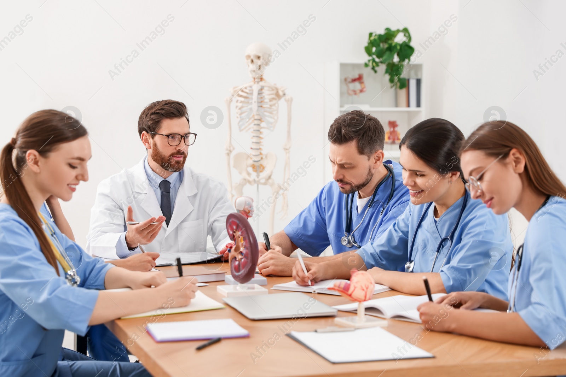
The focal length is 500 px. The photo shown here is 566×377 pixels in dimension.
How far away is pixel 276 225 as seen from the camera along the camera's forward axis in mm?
4957

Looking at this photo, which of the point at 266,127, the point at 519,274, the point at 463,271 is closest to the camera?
the point at 519,274

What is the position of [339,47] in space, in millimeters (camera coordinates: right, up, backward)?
(565, 1426, -5031)

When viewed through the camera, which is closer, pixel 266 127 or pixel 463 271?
pixel 463 271

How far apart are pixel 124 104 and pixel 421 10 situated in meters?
3.14

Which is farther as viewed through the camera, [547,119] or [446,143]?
[547,119]

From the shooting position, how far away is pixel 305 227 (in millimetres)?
2908

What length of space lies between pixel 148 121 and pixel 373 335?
2.12 m

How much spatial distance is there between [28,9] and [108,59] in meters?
0.75

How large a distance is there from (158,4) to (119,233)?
281 centimetres

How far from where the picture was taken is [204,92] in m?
4.75

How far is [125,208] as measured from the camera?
282 centimetres

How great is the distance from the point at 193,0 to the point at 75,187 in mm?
3487

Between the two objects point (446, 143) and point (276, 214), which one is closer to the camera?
point (446, 143)

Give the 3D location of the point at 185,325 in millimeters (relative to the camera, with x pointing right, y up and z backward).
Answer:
(-272, -382, -1389)

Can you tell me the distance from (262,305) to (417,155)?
0.83m

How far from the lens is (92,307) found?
1.40 m

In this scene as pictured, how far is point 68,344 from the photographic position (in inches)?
127

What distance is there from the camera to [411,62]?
495 cm

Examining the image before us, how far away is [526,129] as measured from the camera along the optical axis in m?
4.86

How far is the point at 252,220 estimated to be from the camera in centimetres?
486

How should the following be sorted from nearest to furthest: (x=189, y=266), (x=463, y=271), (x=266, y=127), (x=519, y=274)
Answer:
1. (x=519, y=274)
2. (x=463, y=271)
3. (x=189, y=266)
4. (x=266, y=127)

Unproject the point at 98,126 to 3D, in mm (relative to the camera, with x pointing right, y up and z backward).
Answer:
(-1650, 553, -4457)
